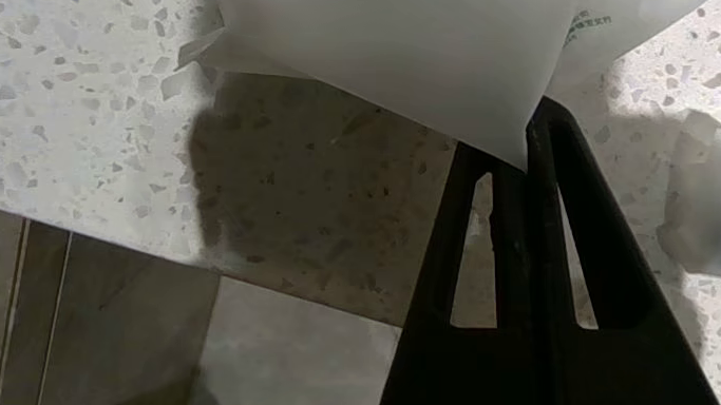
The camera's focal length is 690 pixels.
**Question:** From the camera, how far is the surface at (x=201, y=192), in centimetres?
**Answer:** 17.0 cm or so.

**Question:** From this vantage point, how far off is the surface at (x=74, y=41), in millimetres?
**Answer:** Maybe 161 mm.

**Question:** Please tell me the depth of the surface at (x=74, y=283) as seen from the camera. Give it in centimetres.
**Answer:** Its depth is about 61.1 cm.

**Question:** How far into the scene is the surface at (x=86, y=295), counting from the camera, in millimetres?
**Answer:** The depth is 649 mm.

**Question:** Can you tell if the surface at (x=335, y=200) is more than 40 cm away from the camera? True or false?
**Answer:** false

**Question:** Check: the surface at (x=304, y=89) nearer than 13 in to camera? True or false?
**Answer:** true

